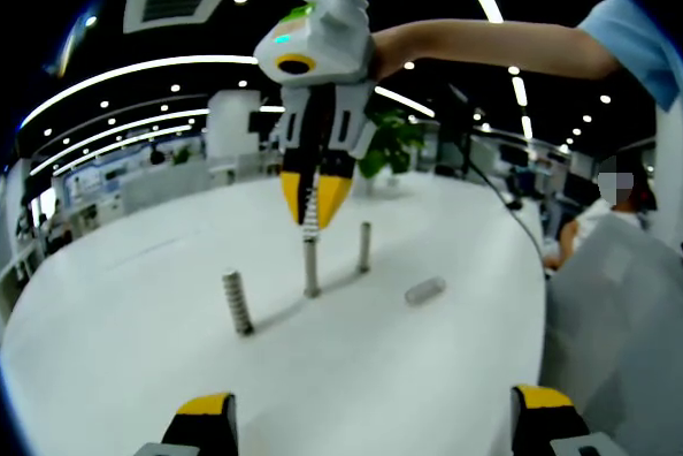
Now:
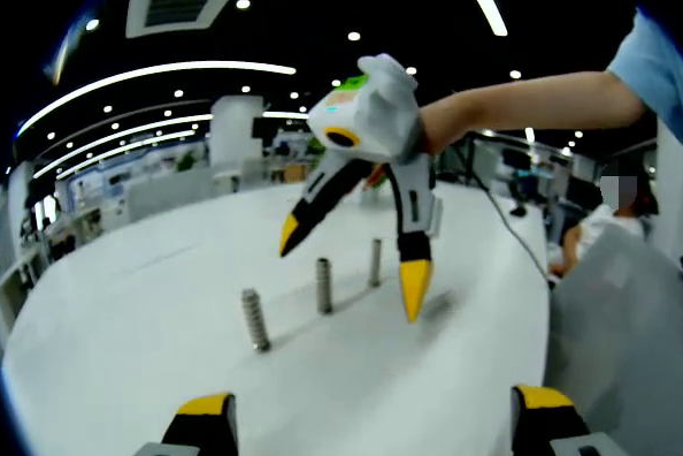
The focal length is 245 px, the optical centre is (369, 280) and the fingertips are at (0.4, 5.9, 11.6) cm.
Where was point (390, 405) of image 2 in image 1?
[379, 395]
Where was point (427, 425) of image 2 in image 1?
[419, 417]
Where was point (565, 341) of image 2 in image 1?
[561, 336]
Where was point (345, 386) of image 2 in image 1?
[330, 372]
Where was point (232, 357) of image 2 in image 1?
[215, 341]
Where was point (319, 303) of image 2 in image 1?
[305, 286]
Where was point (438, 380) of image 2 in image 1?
[430, 371]
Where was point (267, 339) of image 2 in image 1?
[249, 321]
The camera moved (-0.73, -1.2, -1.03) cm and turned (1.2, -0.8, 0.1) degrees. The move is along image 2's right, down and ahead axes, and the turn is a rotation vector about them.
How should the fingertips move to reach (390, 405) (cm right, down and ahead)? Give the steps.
Same point in image 1: (379, 395)
Lens distortion: small
Corrected for the turn = (379, 395) rotated by (-1.2, 0.8, -0.1) degrees = (383, 401)
Shift in x = 383 − 390 = -7 px, too small to triangulate
Depth by eye ≈ 15.6 cm
Right of the camera ≈ 1.5 cm
Down from the camera ≈ 8.8 cm
Offset = (right, down, depth) − fingertips = (1.5, 8.8, 15.6) − (0.4, 5.9, 11.6) = (1.1, 2.9, 4.0) cm
Between the fingers? no
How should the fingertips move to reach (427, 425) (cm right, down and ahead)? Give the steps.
Same point in image 1: (419, 417)
Lens distortion: too large to triangulate
Depth by eye ≈ 14.2 cm
Right of the camera ≈ 3.9 cm
Down from the camera ≈ 9.8 cm
Offset = (right, down, depth) − fingertips = (3.9, 9.8, 14.2) − (0.4, 5.9, 11.6) = (3.5, 3.9, 2.6) cm
Between the fingers? no
